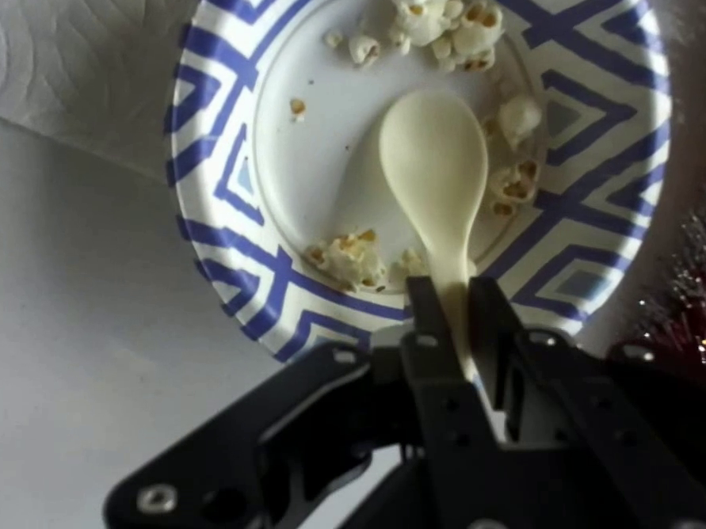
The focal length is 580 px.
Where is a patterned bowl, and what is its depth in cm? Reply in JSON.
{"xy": [255, 167], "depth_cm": 17.4}
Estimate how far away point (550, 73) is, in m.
0.195
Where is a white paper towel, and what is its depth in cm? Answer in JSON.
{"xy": [33, 36], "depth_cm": 15.9}
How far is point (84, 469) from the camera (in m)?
0.190
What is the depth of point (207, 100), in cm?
13.8
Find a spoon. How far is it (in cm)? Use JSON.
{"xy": [431, 143], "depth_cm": 18.4}
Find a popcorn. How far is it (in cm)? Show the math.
Location: (347, 258)
Edge pixels: (338, 237), (353, 291)
Apparent size = √((353 - 338)² + (291 - 237)²) = 56 px
Real size ≈ 1.8 cm
Distance = focal length · real size / apparent size = 580 · 1.8 / 56 = 18.6 cm
